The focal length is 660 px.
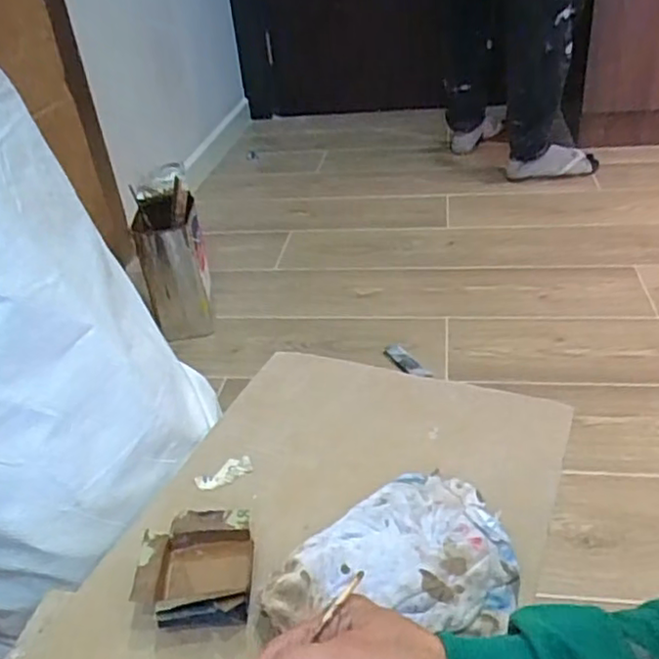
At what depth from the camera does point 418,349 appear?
1.222 meters

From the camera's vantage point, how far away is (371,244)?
1.629 metres

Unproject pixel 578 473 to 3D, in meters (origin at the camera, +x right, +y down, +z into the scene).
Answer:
(0.356, 0.206, 0.949)

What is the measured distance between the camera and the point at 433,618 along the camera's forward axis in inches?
16.14

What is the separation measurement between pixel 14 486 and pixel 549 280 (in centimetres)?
115.3

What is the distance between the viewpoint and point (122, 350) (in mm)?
615

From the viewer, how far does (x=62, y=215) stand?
2.011 feet

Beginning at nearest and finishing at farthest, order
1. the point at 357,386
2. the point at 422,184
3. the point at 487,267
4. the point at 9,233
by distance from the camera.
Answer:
the point at 9,233, the point at 357,386, the point at 487,267, the point at 422,184

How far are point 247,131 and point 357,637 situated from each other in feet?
6.840

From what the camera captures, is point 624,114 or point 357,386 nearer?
point 357,386

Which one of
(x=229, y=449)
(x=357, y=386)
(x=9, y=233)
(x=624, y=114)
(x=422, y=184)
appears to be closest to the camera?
(x=9, y=233)

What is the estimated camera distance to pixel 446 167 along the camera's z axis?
202.5 centimetres

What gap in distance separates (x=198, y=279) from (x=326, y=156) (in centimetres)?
100.6

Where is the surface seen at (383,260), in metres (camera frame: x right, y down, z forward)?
(0.125, -0.159, 1.529)

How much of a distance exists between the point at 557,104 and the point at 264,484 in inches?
78.19

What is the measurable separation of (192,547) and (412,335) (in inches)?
32.39

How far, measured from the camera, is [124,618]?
452 millimetres

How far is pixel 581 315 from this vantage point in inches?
50.88

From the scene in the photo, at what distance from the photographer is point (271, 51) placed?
2.047 metres

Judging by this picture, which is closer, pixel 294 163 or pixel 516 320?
pixel 516 320

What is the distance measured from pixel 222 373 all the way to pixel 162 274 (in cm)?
21.8

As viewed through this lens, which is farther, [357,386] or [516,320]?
[516,320]

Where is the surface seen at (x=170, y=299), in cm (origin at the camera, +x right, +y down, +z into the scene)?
(-30.6, -5.7, 127.7)
